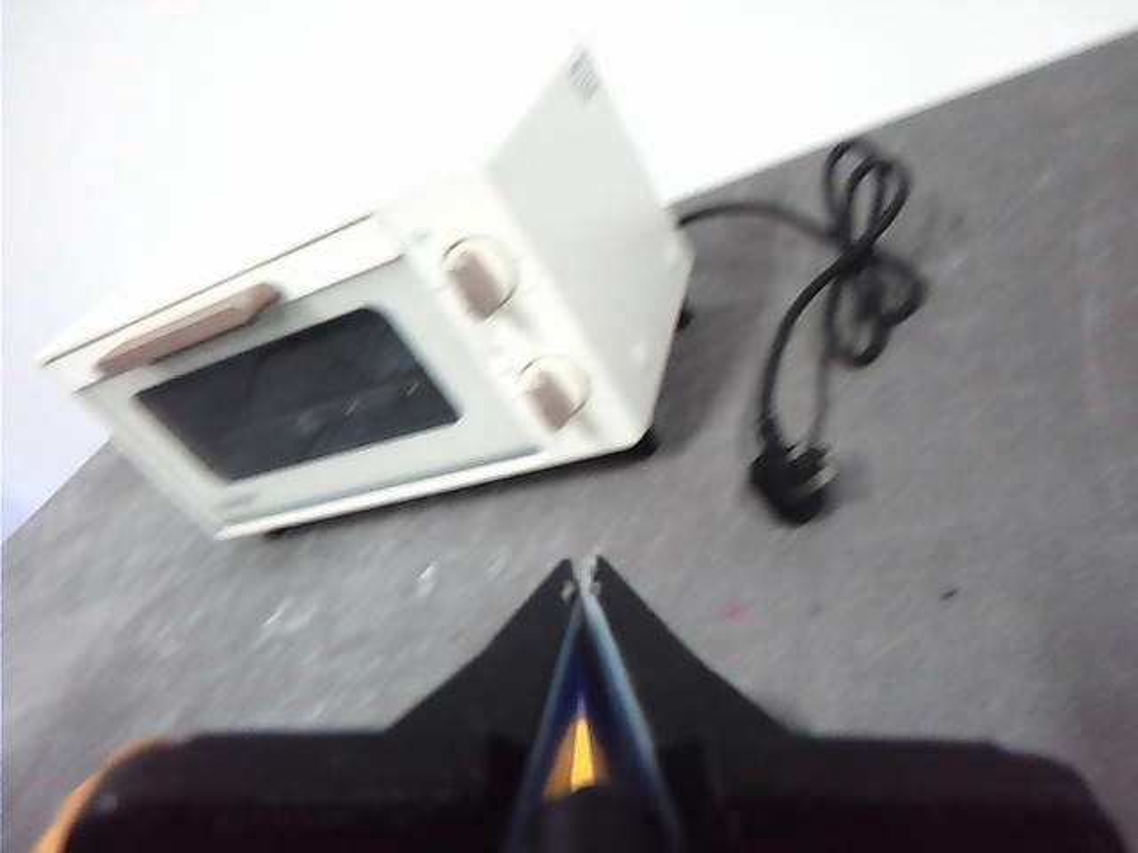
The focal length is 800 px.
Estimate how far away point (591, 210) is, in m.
0.44
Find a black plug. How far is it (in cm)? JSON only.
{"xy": [792, 478], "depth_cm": 36.6}
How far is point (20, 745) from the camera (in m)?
0.56
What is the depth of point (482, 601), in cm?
44.4
